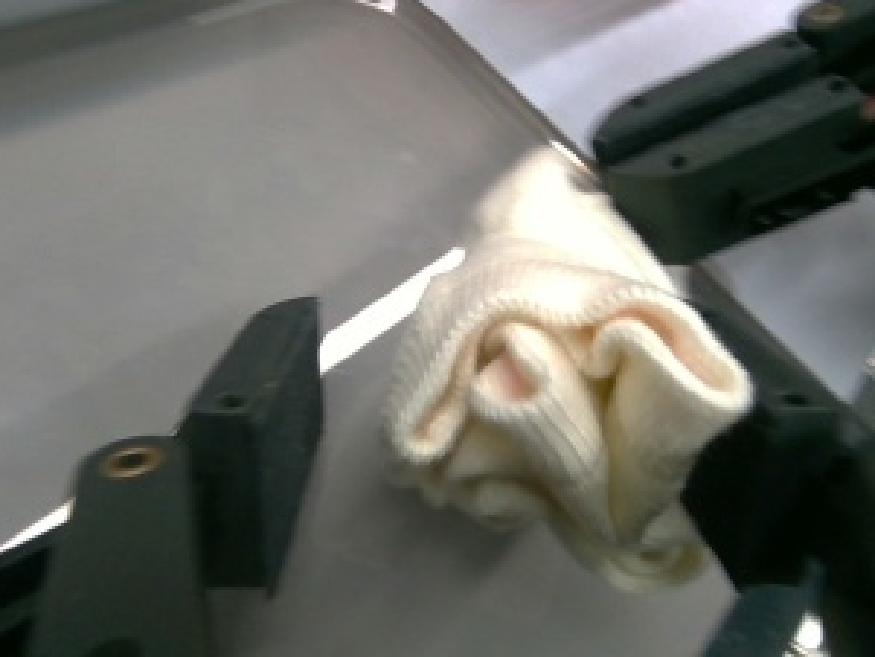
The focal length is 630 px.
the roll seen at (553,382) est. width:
3.9 cm
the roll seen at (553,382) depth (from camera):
7.2 cm
